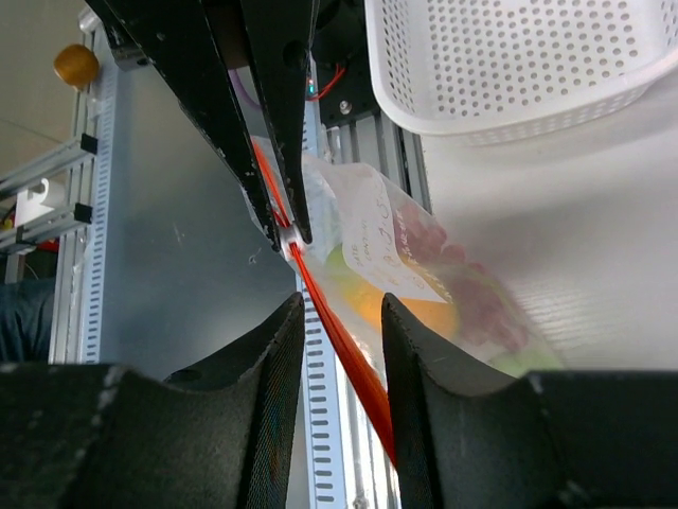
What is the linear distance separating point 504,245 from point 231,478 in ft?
1.099

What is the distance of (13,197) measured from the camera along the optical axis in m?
0.764

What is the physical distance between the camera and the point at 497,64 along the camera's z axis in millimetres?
397

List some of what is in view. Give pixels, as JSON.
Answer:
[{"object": "zipper", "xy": [341, 331]}]

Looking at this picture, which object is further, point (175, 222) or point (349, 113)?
point (175, 222)

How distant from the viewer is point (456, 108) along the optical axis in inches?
16.02

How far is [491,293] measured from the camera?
13.76 inches

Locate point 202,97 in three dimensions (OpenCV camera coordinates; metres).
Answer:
(-0.048, -0.054, 0.139)

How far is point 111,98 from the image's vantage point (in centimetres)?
69.4

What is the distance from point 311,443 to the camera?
0.404m

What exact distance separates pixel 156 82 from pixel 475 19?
493mm

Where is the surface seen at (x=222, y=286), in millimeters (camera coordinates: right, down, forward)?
(-146, 36, 499)

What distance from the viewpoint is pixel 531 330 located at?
1.097 ft

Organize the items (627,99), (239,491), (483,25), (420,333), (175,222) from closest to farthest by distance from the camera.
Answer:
(239,491), (420,333), (627,99), (483,25), (175,222)

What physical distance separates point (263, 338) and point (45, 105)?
1048mm

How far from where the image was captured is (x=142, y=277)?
22.61 inches

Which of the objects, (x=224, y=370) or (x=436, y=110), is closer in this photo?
(x=224, y=370)

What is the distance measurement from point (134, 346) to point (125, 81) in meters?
0.452
